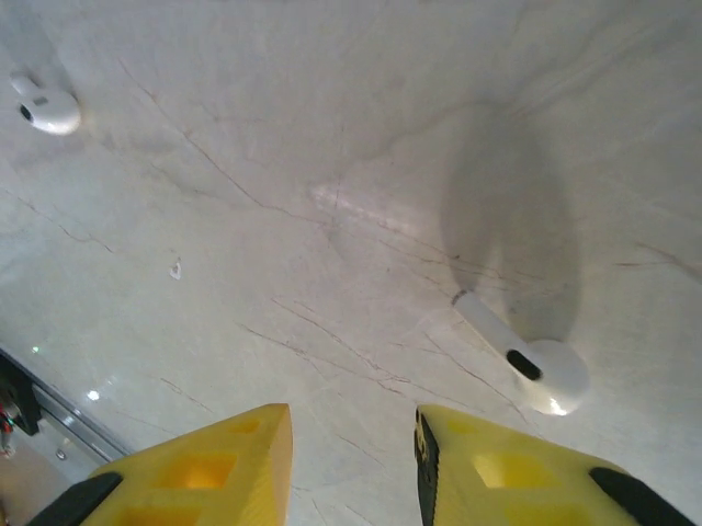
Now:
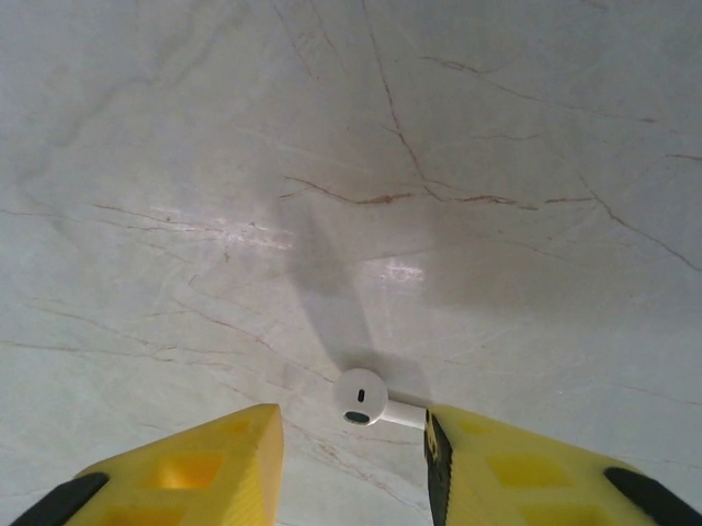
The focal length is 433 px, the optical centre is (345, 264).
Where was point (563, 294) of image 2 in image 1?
out of view
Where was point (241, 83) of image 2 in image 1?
[626, 124]
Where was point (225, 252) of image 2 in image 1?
[513, 307]
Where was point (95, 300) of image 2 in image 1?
[341, 314]
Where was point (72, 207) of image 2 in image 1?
[353, 222]
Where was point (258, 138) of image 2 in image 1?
[619, 192]
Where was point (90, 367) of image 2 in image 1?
[310, 371]
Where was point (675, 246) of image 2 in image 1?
out of view
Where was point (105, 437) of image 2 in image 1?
[300, 435]
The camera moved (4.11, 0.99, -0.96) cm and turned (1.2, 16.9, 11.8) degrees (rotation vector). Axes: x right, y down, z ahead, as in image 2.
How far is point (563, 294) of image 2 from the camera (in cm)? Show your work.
Same point in image 1: out of view, so can't triangulate
Depth by eye ≈ 10.5 cm
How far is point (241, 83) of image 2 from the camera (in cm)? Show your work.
Same point in image 1: (626, 124)
Lens distortion: small
With the camera's turn undone = (626, 124) rotated by (-1.2, -16.9, -11.8) degrees = (442, 114)
Disparity in x = 442 − 241 = 201 px
Pixels from centre = 442 − 345 = 97 px
Depth = (focal length × move right − pixels from centre × move ahead) ÷ disparity = (433 × 4.11 − 97 × (-0.96)) ÷ 201 = (1779.63 − (-93.12)) ÷ 201 = 1872.75 ÷ 201 = 9.3 cm
